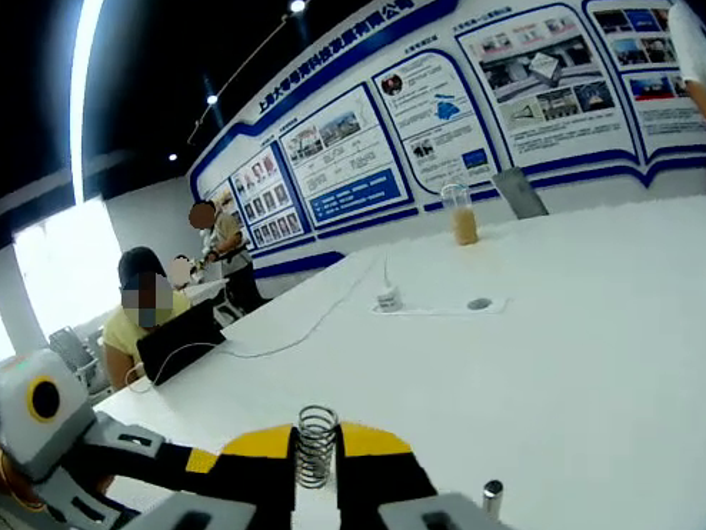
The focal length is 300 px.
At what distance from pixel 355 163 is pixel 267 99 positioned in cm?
127.5

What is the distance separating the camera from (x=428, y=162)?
2145 mm

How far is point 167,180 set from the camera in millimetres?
4212

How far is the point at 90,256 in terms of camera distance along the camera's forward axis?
3.134 metres

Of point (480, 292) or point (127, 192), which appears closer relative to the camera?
point (480, 292)

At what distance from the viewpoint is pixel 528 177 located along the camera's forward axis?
174.0 centimetres

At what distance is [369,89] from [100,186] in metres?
4.125

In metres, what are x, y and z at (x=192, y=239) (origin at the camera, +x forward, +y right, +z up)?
(4.433, -2.622, 0.457)

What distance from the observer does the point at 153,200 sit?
4.016m

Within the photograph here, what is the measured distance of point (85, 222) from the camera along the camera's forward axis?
10.164 ft

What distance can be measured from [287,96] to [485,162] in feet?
6.379

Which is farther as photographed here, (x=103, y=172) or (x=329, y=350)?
(x=103, y=172)

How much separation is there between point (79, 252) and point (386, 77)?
4.470 meters

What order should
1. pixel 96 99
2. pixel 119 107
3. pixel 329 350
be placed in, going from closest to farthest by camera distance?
pixel 329 350, pixel 96 99, pixel 119 107

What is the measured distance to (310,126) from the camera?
261.4cm

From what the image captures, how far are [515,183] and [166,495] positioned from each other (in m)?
1.373

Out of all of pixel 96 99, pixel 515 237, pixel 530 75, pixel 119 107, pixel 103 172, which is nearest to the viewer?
pixel 515 237

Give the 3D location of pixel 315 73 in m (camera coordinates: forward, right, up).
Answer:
(2.323, -0.291, 1.749)

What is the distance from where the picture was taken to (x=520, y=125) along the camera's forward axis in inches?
63.51

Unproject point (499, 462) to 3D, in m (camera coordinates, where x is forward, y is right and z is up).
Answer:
(0.179, 0.121, -0.150)

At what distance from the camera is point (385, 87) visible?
2053 millimetres

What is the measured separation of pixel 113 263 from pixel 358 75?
4.075m

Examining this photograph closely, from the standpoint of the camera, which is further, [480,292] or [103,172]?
[103,172]
